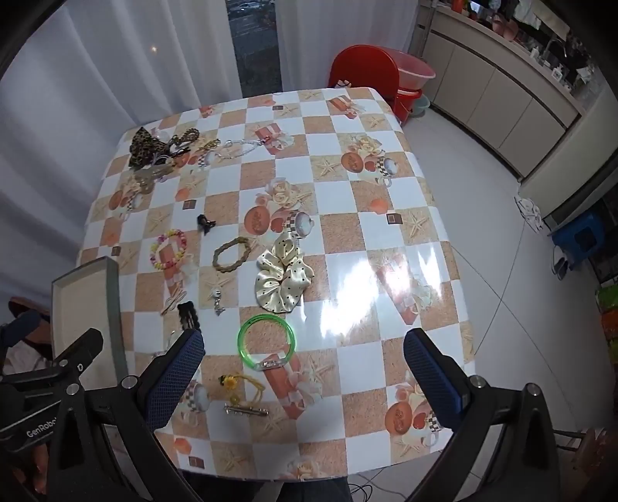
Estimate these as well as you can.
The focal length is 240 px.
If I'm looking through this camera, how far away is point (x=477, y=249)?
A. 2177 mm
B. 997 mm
B. 997 mm

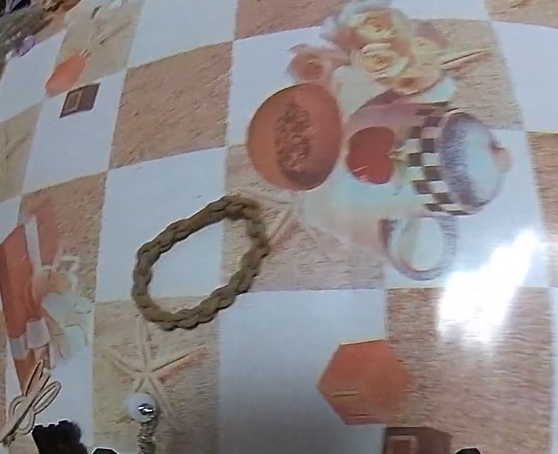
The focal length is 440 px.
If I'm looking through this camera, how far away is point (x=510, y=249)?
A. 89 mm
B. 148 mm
B. 148 mm

